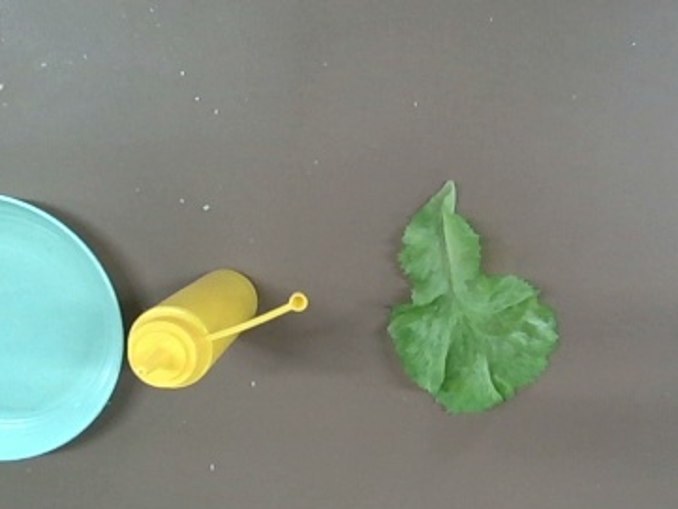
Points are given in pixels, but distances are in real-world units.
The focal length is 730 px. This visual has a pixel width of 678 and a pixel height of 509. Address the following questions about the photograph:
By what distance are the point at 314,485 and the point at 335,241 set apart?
0.193m

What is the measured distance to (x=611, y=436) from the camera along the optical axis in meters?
0.542

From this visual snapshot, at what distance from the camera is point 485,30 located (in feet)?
1.671

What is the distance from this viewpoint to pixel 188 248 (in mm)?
547

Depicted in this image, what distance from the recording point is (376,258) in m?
0.538

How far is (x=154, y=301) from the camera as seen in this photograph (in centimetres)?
55.4

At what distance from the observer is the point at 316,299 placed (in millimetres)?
545

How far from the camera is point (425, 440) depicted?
0.554 m

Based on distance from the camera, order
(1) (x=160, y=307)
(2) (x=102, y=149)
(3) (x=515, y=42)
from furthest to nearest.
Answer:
1. (2) (x=102, y=149)
2. (3) (x=515, y=42)
3. (1) (x=160, y=307)

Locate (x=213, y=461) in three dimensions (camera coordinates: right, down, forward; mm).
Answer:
(-97, 161, 569)

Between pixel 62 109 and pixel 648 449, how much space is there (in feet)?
1.657

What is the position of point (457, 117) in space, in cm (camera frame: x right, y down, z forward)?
(8.5, -9.8, 51.9)

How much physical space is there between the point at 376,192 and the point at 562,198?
0.136m

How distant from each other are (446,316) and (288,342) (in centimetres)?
12.0

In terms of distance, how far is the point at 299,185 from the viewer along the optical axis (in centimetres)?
53.4

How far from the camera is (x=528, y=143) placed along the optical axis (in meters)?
0.517

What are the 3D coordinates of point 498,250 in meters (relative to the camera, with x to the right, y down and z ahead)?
(0.118, -0.003, 0.530)

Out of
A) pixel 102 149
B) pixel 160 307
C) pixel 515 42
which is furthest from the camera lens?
pixel 102 149

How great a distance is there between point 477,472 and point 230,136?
315mm

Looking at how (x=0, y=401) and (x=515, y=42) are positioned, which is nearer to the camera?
(x=515, y=42)

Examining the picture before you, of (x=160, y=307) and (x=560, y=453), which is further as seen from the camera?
(x=560, y=453)

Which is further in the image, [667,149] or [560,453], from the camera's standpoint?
[560,453]

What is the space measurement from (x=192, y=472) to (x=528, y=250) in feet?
1.018
